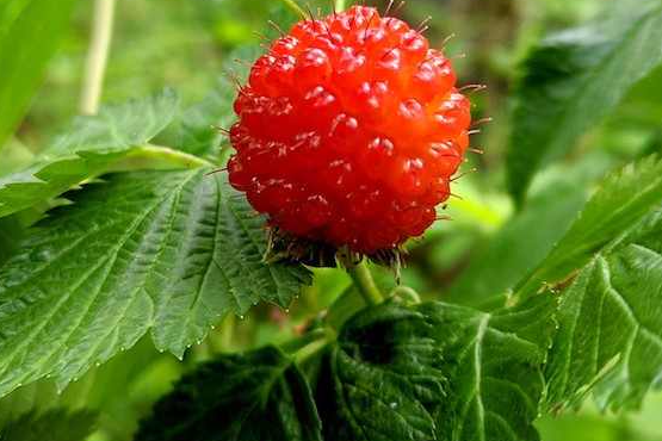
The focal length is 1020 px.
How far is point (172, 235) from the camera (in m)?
0.081
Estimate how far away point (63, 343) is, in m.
0.073
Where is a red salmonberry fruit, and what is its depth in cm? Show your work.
Position in the image: (350, 134)
Opposite edges: (304, 248), (385, 17)
Apparent size = √((385 − 304)² + (248 − 17)²) = 245 px
True size ≈ 1.8 cm
Distance = focal length × true size ÷ apparent size = 1020 × 1.8 ÷ 245 = 7.5 cm
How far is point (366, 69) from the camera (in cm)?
7.7
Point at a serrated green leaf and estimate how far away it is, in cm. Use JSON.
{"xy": [122, 279], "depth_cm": 7.7}
